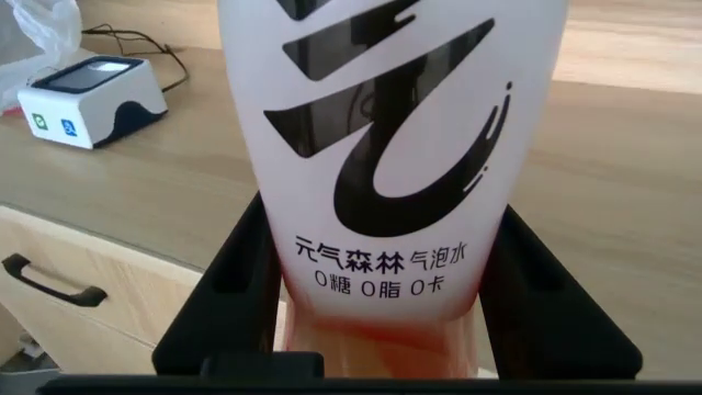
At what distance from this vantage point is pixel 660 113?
422 millimetres

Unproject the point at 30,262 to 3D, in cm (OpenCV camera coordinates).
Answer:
(-31.6, 6.2, 35.3)

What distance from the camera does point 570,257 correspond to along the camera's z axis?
255mm

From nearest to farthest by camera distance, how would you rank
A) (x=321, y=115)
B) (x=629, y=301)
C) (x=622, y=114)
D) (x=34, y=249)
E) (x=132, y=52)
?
(x=321, y=115)
(x=629, y=301)
(x=34, y=249)
(x=622, y=114)
(x=132, y=52)

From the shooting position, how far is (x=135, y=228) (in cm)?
28.3

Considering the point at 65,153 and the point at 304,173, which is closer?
the point at 304,173

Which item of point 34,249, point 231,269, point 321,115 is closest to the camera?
point 321,115

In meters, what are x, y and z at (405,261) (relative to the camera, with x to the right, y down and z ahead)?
(0.012, 0.013, 0.075)

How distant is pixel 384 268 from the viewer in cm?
7.6

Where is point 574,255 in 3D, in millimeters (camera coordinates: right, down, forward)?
(161, 40, 256)

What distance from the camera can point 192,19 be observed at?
0.697 metres

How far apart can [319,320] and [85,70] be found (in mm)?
458

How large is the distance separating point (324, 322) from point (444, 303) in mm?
30

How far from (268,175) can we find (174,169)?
0.318m

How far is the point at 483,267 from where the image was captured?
3.54 inches

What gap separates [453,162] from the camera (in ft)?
0.210

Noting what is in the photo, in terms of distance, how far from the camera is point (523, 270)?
84 mm

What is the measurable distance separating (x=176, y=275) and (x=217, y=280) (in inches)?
7.69

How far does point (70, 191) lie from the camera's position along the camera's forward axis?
1.065 ft

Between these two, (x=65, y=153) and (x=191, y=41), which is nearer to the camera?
(x=65, y=153)

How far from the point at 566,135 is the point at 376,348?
1.278ft

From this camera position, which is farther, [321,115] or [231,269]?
[231,269]

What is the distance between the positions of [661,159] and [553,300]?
1.265 ft
